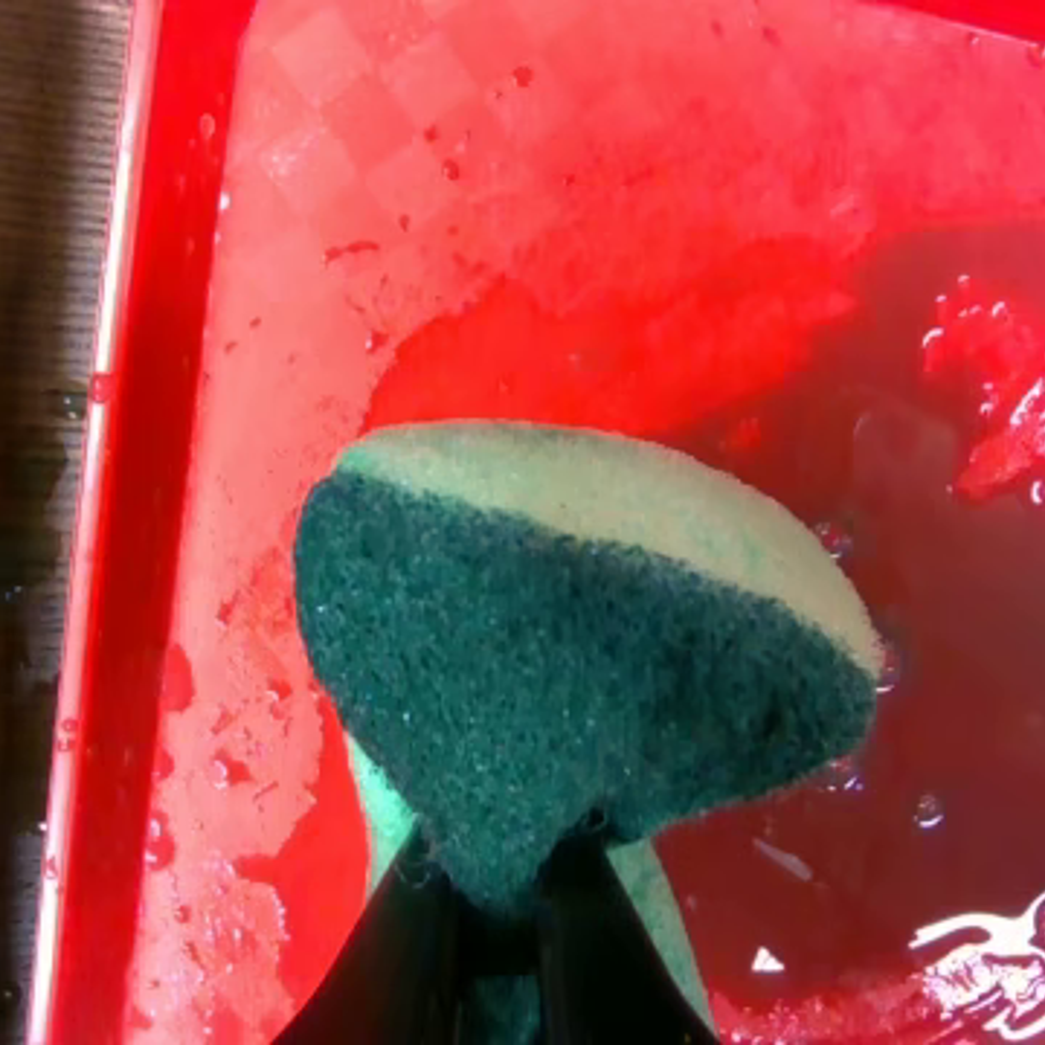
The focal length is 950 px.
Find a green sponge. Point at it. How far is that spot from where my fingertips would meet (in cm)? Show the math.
Where the fingertips would meet: pixel (499, 859), depth ≈ 9.5 cm
Green sponge: pixel (593, 642), depth ≈ 8.1 cm
Ahead = object depth - fingertip depth = 8.1 - 9.5 = -1.4 cm
Right of the fingertips ≈ 0.8 cm
Down from the fingertips ≈ -2.4 cm
Straight-line distance = √(ahead² + right² + down²) = √((-1.4)² + 0.8² + (-2.4)²) = 2.9 cm
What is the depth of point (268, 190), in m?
0.157
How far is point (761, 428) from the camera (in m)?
0.176
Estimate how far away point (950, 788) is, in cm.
19.5
